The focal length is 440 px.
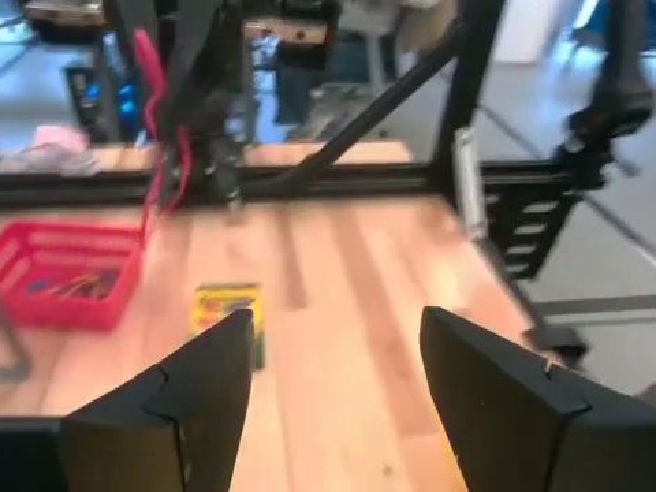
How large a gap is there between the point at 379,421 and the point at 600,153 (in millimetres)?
573

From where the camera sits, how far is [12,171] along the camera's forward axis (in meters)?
0.61

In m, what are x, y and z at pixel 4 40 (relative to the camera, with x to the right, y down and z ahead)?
(-2.737, -1.744, 3.567)

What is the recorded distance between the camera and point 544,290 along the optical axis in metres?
1.83

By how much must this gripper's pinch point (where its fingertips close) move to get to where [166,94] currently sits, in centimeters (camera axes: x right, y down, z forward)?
(-8.9, -9.9, 11.8)

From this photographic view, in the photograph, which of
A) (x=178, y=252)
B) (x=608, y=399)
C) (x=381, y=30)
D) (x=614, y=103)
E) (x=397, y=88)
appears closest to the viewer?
(x=608, y=399)

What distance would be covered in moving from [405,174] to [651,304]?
1657mm

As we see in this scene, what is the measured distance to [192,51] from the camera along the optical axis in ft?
0.76

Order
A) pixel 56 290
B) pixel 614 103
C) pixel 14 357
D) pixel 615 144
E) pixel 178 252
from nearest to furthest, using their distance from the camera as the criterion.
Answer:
pixel 14 357
pixel 56 290
pixel 178 252
pixel 614 103
pixel 615 144

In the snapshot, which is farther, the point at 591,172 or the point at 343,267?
the point at 591,172

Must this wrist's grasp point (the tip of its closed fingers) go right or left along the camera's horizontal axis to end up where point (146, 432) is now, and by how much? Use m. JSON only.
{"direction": "left", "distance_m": 0.024}

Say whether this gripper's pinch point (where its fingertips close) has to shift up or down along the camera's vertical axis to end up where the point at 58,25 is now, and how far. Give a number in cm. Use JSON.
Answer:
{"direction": "up", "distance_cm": 15.2}

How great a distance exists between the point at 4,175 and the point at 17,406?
39.1 centimetres

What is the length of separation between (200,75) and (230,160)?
367 mm

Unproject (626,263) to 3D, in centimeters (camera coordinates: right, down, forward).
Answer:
(132.1, 7.6, 202.5)

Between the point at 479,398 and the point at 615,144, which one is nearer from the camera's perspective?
the point at 479,398

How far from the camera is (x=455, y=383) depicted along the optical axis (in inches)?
3.50

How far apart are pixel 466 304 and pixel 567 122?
1.318ft

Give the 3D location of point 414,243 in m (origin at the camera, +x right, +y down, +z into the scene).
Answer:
(0.112, -0.003, 0.584)

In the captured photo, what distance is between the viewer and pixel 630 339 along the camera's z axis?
5.417 ft

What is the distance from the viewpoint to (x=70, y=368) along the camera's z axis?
1.273ft

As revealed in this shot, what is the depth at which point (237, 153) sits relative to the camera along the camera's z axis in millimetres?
621

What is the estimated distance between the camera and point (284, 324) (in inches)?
17.87

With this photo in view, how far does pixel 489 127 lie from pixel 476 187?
2685mm

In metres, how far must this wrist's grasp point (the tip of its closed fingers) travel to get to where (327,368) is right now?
0.32

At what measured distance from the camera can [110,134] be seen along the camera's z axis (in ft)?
6.56
